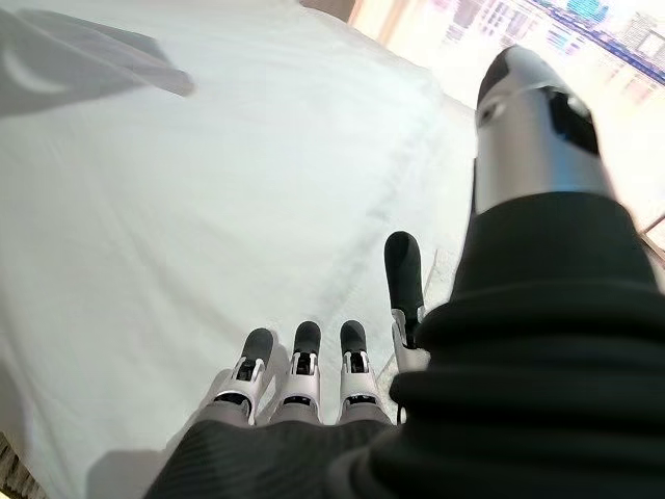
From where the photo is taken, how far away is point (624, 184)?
2.385m

